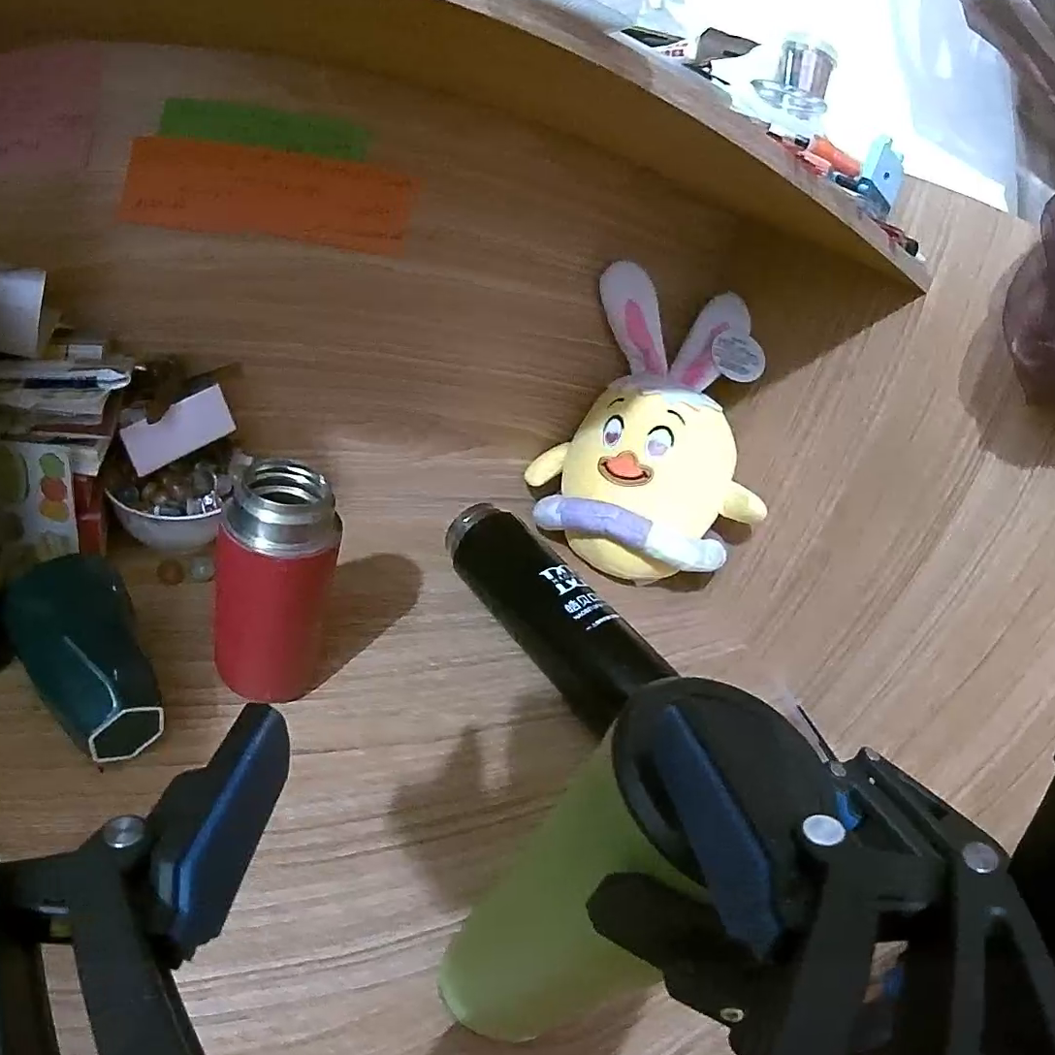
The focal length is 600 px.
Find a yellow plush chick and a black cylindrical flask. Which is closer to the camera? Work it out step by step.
Yellow plush chick: pixel (650, 473), depth: about 47.2 cm
Black cylindrical flask: pixel (553, 619), depth: about 38.0 cm
Compare the depths: 38.0 < 47.2
Closer: black cylindrical flask
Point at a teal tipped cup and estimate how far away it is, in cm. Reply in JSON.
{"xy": [87, 657], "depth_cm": 23.1}
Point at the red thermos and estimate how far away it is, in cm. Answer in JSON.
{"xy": [276, 590], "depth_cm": 26.8}
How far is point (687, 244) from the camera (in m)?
0.489
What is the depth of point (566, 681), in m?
0.370
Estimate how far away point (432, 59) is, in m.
0.228
